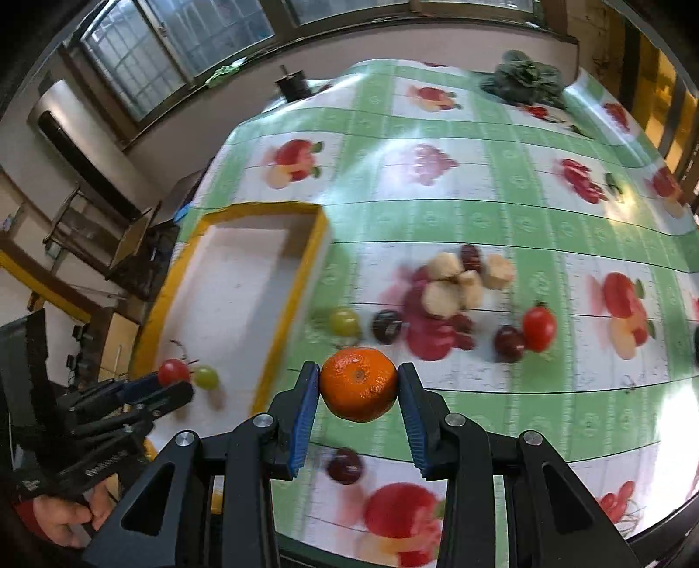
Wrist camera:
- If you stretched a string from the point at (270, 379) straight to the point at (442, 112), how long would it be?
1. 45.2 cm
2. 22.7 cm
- 1
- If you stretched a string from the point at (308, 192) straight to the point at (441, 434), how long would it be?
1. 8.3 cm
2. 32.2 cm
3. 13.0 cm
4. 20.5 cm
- 2
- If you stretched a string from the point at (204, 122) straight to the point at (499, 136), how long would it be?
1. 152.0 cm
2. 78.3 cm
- 1
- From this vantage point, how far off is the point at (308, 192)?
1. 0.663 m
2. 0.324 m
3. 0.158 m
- 2
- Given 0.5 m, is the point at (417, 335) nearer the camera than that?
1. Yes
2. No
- 1
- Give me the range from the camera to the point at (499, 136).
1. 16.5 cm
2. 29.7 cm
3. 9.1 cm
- 2
